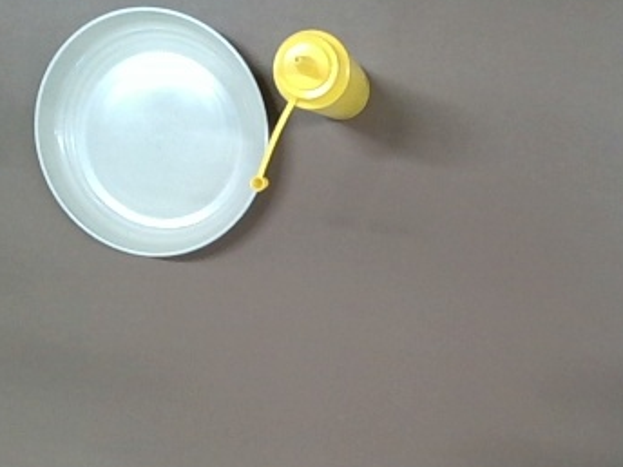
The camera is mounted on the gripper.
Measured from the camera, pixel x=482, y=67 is 55.4 centimetres away.
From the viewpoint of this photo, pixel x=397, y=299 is 58.7 centimetres away.
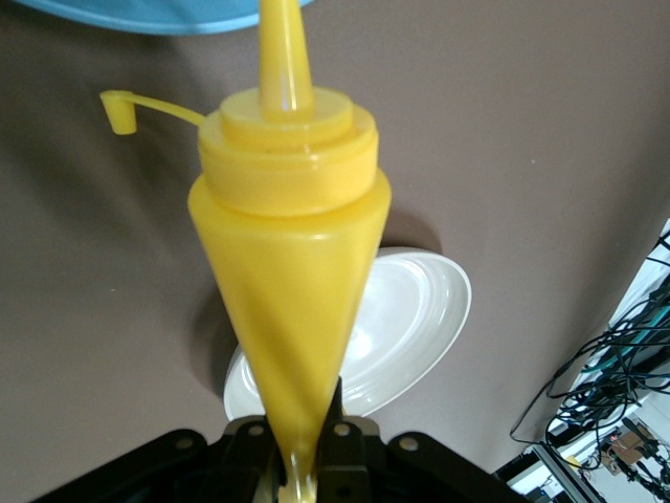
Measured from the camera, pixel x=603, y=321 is 63.6 centimetres away.
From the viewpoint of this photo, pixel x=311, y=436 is 11.9 centimetres away.
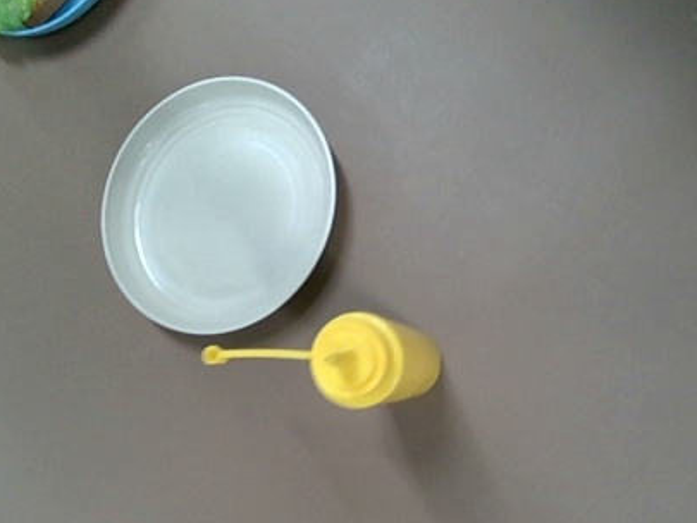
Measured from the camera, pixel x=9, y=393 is 56.3 centimetres away.
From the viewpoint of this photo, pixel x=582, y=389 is 42.5 centimetres away.
